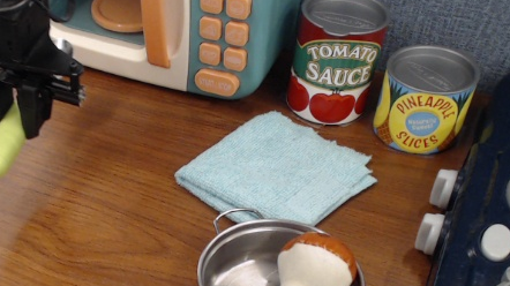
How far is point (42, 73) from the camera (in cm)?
46.6
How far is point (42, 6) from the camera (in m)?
0.455
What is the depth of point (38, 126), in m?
0.491
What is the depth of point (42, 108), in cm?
47.6
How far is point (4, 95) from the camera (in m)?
0.504
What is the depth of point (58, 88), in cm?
46.9
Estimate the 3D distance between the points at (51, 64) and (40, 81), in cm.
1.6
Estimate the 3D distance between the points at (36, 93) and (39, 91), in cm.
0.3
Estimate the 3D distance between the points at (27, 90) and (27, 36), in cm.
3.5
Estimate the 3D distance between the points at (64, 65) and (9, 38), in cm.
3.8
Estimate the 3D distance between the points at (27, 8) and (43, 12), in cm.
3.8
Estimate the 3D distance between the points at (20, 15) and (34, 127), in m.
0.086
